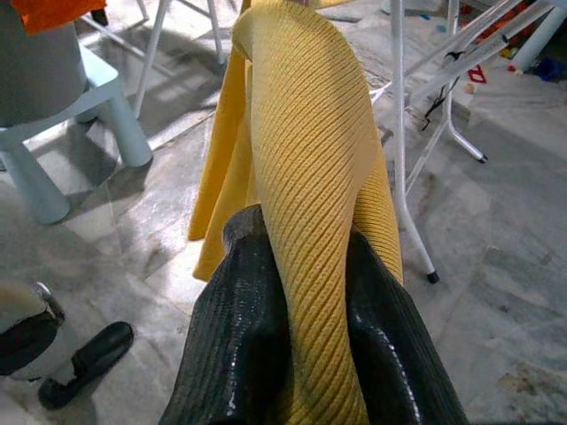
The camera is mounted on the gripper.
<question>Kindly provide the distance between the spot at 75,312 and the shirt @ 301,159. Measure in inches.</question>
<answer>35.8 in.</answer>
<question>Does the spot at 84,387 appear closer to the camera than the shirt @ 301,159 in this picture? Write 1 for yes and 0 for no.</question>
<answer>0</answer>
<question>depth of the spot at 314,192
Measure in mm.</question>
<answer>62 mm.</answer>
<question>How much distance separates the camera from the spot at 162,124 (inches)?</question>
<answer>44.5 in.</answer>
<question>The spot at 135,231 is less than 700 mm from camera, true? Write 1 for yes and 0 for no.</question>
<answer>0</answer>
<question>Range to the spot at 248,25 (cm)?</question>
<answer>10.0 cm.</answer>
